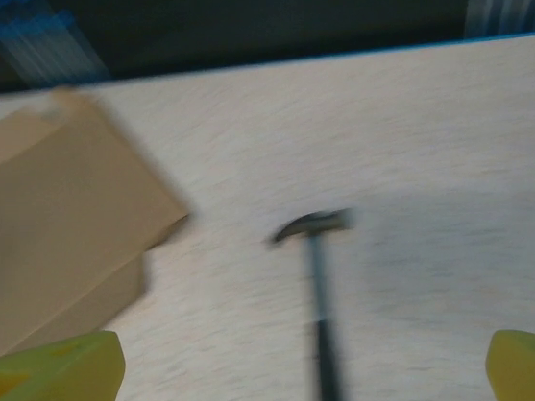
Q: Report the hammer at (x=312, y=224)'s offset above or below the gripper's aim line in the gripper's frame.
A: down by 72 millimeters
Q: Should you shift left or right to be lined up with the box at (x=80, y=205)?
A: left
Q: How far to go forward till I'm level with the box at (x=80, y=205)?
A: 288 millimeters
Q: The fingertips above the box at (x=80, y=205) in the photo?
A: no
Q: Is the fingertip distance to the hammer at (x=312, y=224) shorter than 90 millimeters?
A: no
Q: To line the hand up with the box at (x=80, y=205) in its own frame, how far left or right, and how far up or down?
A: left by 234 millimeters / down by 99 millimeters
